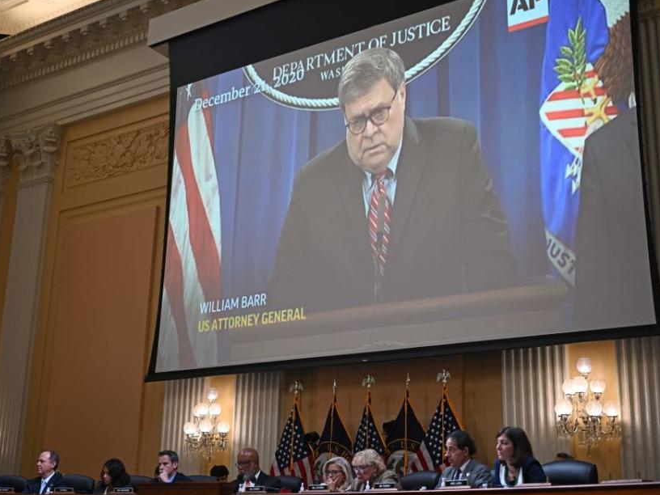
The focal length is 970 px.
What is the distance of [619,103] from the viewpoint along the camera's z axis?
713cm

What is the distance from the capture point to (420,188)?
806cm

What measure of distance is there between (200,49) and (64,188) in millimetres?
2848

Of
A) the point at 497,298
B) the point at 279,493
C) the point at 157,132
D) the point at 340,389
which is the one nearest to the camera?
the point at 279,493

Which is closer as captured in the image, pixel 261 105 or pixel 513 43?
pixel 513 43

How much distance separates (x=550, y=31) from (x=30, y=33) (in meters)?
7.13

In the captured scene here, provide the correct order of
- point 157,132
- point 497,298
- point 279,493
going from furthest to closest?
1. point 157,132
2. point 497,298
3. point 279,493

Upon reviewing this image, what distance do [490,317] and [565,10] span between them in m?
2.49

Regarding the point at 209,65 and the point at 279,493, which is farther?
the point at 209,65

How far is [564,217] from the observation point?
23.7 ft

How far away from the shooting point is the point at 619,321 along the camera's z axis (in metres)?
6.75

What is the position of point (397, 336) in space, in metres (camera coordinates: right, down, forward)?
(0.54, 0.71, 7.78)

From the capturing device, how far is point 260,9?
9713 millimetres

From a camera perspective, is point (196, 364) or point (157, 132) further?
point (157, 132)

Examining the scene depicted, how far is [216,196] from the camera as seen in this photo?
9.43 m

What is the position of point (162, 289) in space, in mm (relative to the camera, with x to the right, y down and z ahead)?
(-1648, 409, 9529)

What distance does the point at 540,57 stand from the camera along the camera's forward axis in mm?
7663

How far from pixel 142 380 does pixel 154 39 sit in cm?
365

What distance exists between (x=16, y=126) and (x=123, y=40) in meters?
2.02

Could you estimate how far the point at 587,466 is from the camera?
5.54 meters

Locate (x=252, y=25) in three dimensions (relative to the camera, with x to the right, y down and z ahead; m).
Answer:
(-0.78, -2.24, 9.76)

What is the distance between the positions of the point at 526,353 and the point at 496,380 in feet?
1.34

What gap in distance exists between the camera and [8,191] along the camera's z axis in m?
12.4
